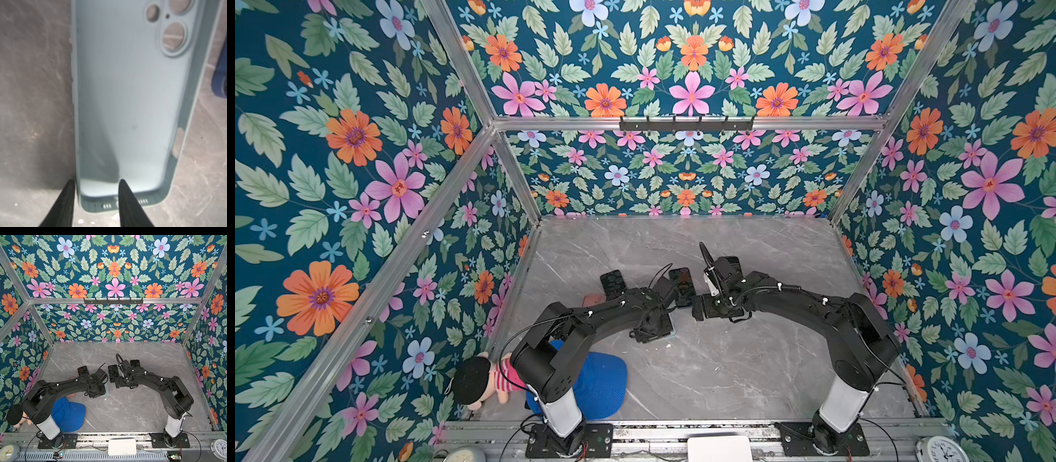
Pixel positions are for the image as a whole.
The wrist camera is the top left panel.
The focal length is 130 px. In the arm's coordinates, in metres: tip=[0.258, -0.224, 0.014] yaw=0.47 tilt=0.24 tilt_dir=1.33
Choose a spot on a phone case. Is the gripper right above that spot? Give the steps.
Phone case: at (127, 98)
Where the gripper would land: (94, 180)
Offset right in the picture ≈ 0.022 m
Offset up in the picture ≈ 0.062 m
Picture right, in the arm's axes = (cos(yaw), sin(yaw)) = (cos(0.47), sin(0.47)) = (0.892, 0.453)
Picture up, in the arm's axes = (-sin(yaw), cos(yaw)) = (-0.453, 0.892)
Move = offset right · picture right + offset up · picture up = 0.022 · (0.892, 0.453) + 0.062 · (-0.453, 0.892) = (-0.008, 0.065) m
Goal = tip + move = (0.258, -0.224) + (-0.008, 0.065) = (0.250, -0.159) m
Length of the move = √((-0.008)² + 0.065²) = 0.065 m
Lined up (within 0.02 m)? 0.065 ≥ 0.02, so no
